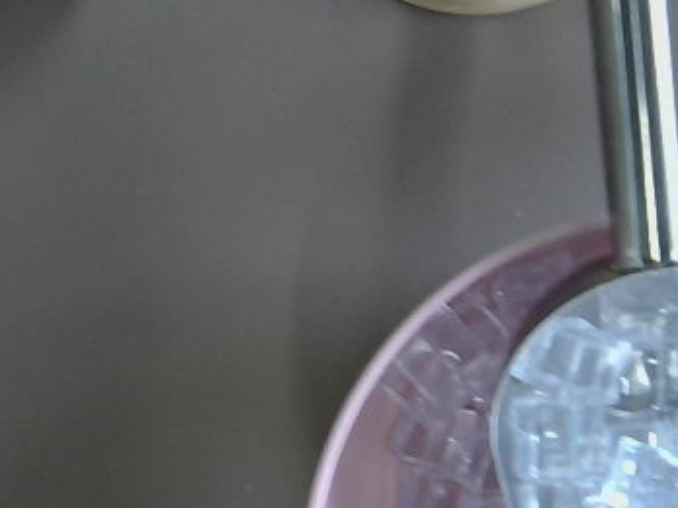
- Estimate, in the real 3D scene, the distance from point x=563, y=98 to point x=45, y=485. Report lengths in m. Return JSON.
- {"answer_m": 0.245}
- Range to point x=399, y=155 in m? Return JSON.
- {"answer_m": 0.347}
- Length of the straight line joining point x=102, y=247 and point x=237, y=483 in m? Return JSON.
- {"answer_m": 0.102}
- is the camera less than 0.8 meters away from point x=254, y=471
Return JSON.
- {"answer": true}
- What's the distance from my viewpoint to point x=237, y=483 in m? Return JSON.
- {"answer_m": 0.338}
